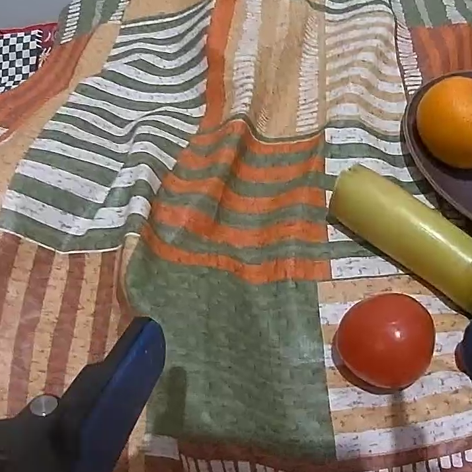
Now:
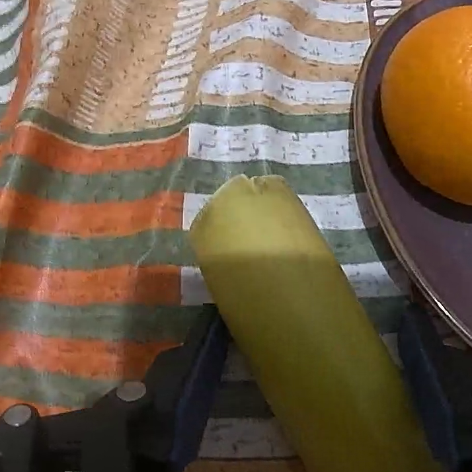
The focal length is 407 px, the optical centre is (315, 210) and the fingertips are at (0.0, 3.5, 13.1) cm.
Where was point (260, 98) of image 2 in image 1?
[359, 118]
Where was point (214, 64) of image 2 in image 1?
[332, 105]
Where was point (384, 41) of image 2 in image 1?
[415, 99]
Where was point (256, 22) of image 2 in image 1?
[351, 86]
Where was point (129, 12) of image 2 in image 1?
[276, 78]
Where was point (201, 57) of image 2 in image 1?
[322, 103]
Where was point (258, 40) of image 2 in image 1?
[354, 94]
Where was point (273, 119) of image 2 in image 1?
[365, 129]
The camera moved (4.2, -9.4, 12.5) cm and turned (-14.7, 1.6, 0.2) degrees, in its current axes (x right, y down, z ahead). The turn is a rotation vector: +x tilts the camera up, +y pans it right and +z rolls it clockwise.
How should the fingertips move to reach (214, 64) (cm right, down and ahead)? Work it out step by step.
In image 1: (332, 105)
Lens distortion: too large to triangulate
Estimated depth ~ 13.8 cm
Right of the camera ~ -3.7 cm
Down from the camera ~ -5.3 cm
Offset = (right, down, depth) - fingertips = (-3.7, -5.3, 13.8) - (0.0, 3.5, 13.1) = (-3.7, -8.8, 0.7) cm
Would closing now pinch that exact spot? no
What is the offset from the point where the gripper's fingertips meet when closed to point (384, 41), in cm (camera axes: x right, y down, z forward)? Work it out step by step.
In image 1: (415, 99)
Lens distortion: significant, but it mostly cancels in the depth
Corrected for the turn = (415, 99) rotated by (14.7, -1.6, -0.2) degrees = (413, -24)
Disparity in y = -24 - 41 = -65 px
Pixels from centre = -24 - 210 = -234 px
Depth = (focal length * move down - pixels from centre * move ahead) / disparity = (407 * (-9.4) - (-234) * 12.5) / (-65) = (-3825.8 - (-2925)) / (-65) = -900.8 / (-65) = 13.9 cm
Right of the camera ~ 2.5 cm
Down from the camera ~ -6.2 cm
Offset = (right, down, depth) - fingertips = (2.5, -6.2, 13.9) - (0.0, 3.5, 13.1) = (2.5, -9.7, 0.8) cm
Would closing now pinch that exact spot? no
